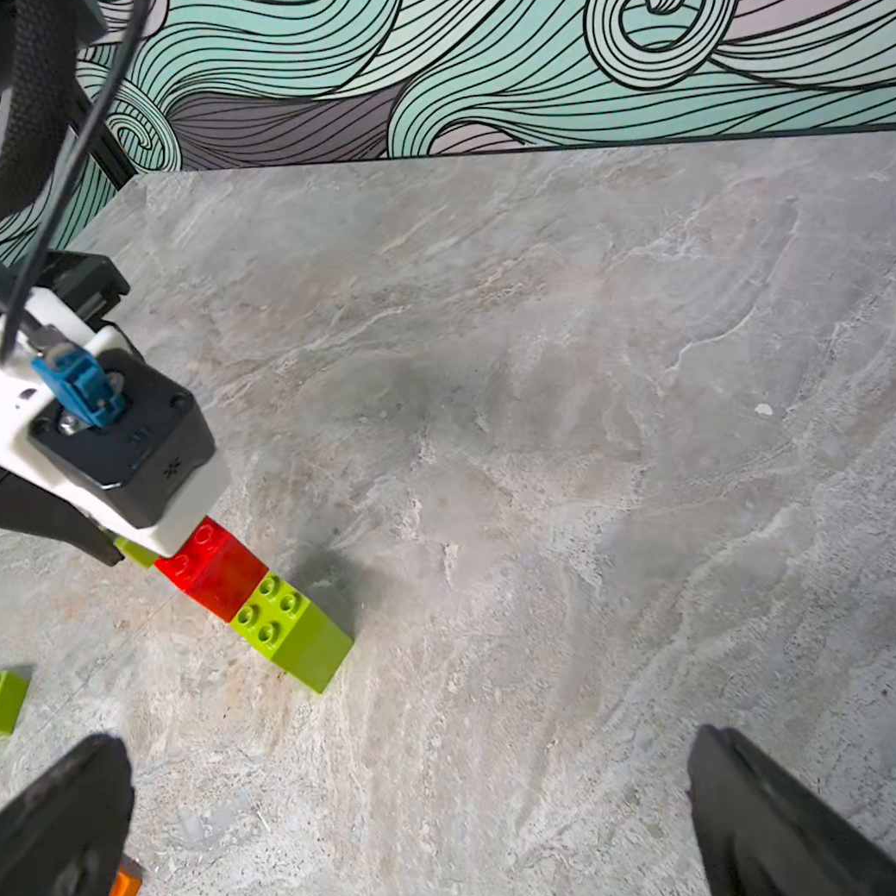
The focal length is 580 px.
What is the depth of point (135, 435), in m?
0.157
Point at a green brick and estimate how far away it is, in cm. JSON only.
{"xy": [281, 621], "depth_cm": 28.7}
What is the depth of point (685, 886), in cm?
22.5
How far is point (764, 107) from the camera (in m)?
0.482
